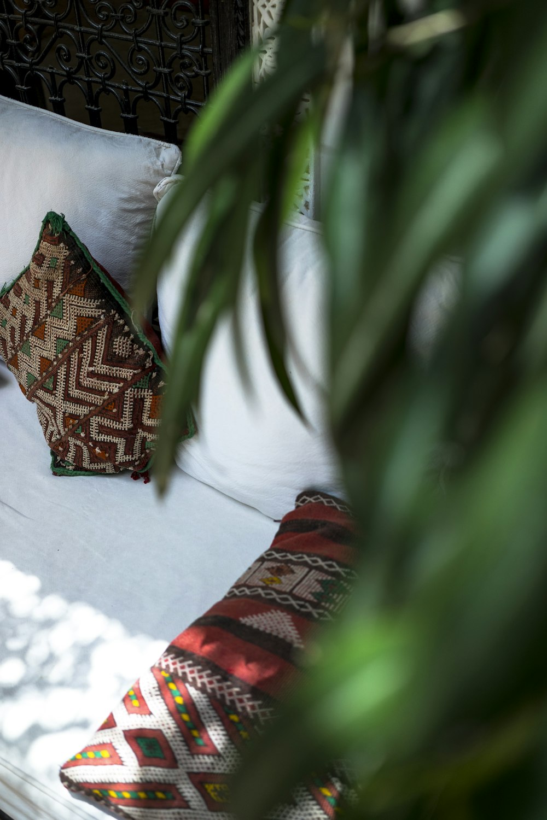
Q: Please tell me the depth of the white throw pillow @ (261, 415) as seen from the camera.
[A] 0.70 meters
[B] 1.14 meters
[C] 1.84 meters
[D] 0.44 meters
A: C
